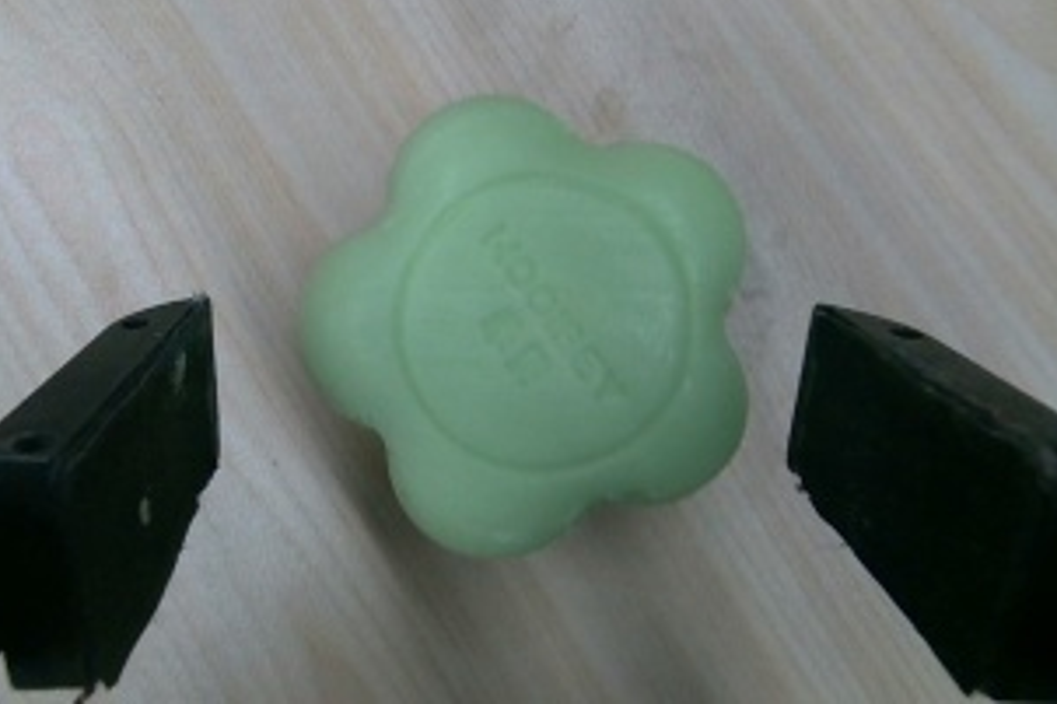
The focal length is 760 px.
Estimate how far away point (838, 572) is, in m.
0.135
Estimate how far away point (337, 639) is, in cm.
13.2
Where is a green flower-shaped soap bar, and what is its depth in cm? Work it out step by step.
Location: (516, 341)
Edges: (523, 103), (523, 551)
Apparent size = 551 − 103 = 448 px
True size ≈ 6.0 cm
Depth = focal length × true size ÷ apparent size = 760 × 6.0 ÷ 448 = 10.2 cm
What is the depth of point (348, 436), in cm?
13.3
